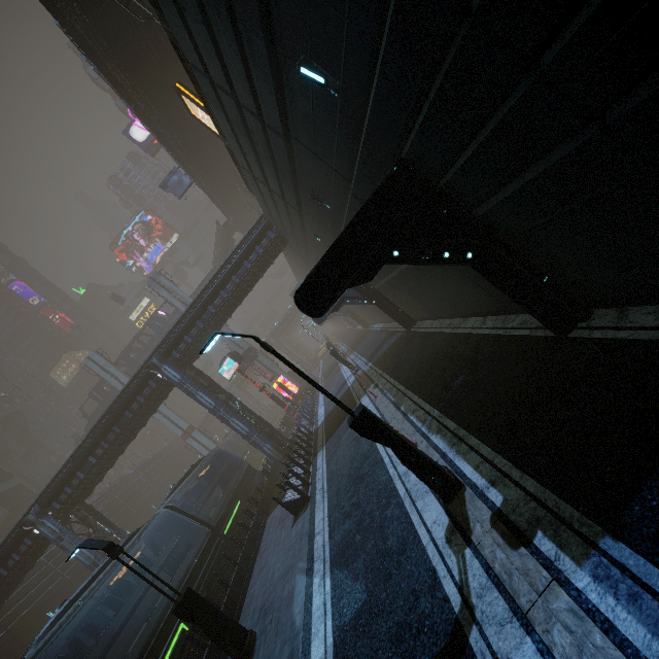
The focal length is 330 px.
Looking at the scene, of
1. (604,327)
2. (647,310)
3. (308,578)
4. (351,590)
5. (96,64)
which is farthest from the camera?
(96,64)

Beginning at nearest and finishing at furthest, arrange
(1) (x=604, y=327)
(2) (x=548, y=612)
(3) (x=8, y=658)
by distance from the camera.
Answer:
(2) (x=548, y=612) < (1) (x=604, y=327) < (3) (x=8, y=658)

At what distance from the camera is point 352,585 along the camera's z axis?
7352 millimetres

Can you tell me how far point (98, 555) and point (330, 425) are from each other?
62.9 ft

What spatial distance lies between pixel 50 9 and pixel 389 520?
26346mm

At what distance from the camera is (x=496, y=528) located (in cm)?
514

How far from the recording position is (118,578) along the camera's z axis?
11.8 m

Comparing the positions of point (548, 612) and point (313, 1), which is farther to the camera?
point (313, 1)

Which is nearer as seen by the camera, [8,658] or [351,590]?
[351,590]

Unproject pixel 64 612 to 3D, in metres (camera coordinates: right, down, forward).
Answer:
(-8.61, 9.18, 10.70)

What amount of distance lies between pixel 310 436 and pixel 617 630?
19.7 meters

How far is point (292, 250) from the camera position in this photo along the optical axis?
28.6 metres

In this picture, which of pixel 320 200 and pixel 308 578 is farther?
pixel 320 200

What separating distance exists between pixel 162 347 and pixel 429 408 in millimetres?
20147

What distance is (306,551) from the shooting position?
10.7 metres

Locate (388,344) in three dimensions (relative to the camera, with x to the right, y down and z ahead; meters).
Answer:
(3.83, 0.97, 21.30)

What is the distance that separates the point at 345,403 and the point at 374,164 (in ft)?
50.9

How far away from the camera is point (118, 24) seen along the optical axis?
59.6 ft

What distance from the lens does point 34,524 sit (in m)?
22.9

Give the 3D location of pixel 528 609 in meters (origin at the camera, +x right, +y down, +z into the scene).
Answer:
(2.42, 3.39, 4.00)

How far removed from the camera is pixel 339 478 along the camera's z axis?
12594mm

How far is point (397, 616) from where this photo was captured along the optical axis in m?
5.67

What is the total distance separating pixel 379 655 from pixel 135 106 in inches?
1225
